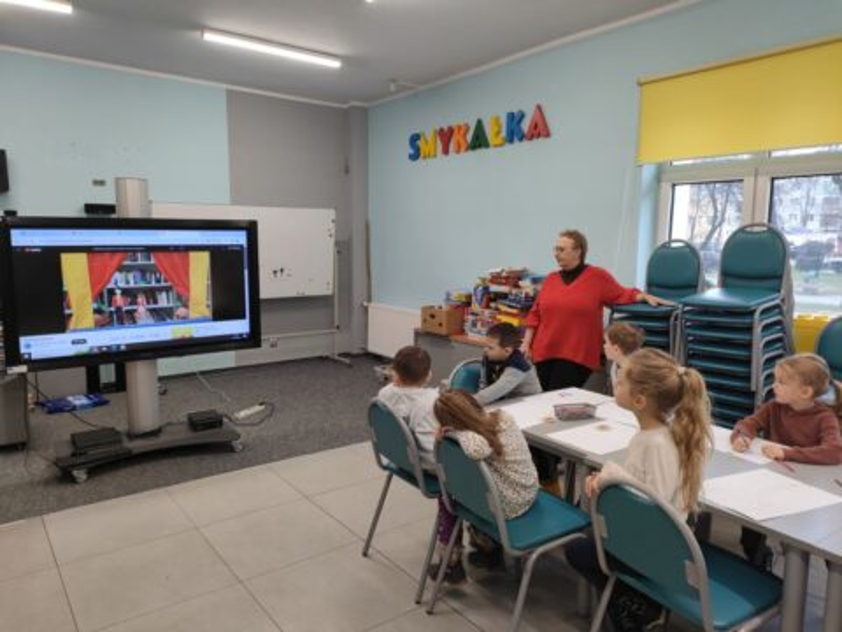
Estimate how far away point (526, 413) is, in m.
2.699
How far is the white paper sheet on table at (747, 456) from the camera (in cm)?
221.4
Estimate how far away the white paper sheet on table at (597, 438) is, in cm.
234.2
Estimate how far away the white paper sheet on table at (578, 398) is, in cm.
292.6
